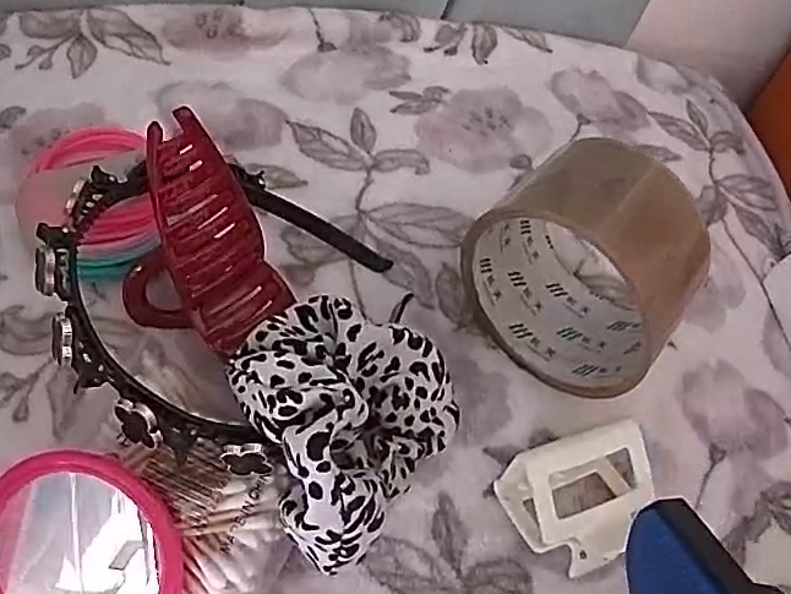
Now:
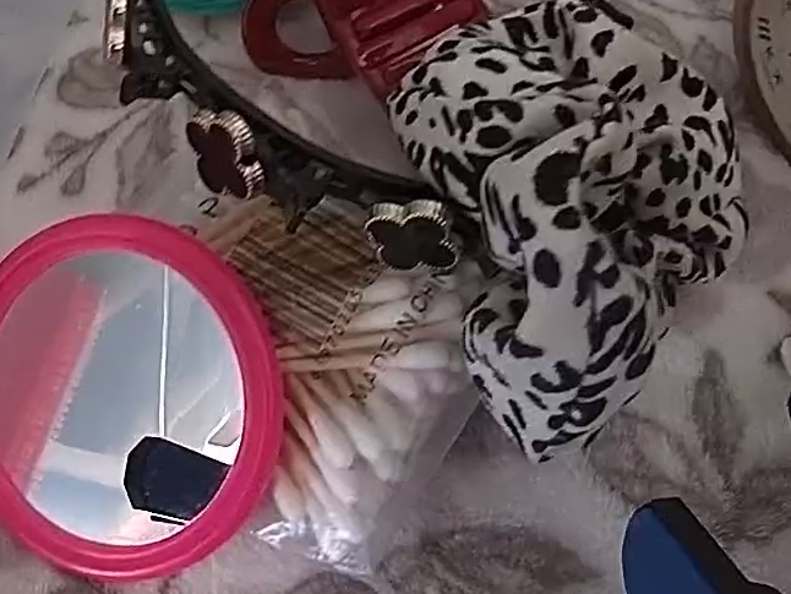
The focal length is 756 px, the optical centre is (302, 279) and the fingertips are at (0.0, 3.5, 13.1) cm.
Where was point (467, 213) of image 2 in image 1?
[276, 446]
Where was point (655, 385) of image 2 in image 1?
[405, 520]
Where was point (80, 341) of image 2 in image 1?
[51, 532]
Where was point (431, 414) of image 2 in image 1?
[266, 553]
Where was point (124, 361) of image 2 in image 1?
[82, 542]
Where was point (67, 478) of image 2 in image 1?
out of view
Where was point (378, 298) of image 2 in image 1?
[230, 492]
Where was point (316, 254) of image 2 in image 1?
[192, 470]
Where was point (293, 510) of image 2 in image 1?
out of view
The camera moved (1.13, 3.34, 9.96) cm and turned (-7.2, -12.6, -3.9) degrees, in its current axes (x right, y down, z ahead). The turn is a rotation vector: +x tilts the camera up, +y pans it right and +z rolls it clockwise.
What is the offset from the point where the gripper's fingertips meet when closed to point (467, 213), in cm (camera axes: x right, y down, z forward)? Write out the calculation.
Match in image 1: (276, 446)
Lens distortion: small
Corrected for the turn = (276, 446) rotated by (7.2, 12.6, 3.9) degrees = (435, 354)
Disparity in y = 354 - 213 = 141 px
Pixels from centre = 354 - 279 = 75 px
Depth = (focal length · move down - pixels from centre · move ahead) / disparity = (756 · 3.34 - 75 · 9.96) / 141 = (2525.04 - 747) / 141 = 1778.04 / 141 = 12.6 cm
Right of the camera = (x - centre x) · depth / focal length = (467 - 302) · 12.6 / 756 = 2.8 cm
Down from the camera = (y - centre y) · depth / focal length = (213 - 279) · 12.6 / 756 = -1.1 cm
Offset = (right, down, depth) - fingertips = (2.8, -1.1, 12.6) - (0.0, 3.5, 13.1) = (2.8, -4.6, -0.5) cm
Would closing now pinch that exact spot? no
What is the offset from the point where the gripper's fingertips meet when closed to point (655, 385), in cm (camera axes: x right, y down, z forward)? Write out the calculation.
Match in image 1: (405, 520)
Lens distortion: too large to triangulate
Depth ≈ 14.4 cm
Right of the camera ≈ 7.3 cm
Down from the camera ≈ 2.2 cm
Offset = (right, down, depth) - fingertips = (7.3, 2.2, 14.4) - (0.0, 3.5, 13.1) = (7.3, -1.3, 1.3) cm
Would closing now pinch that exact spot? no
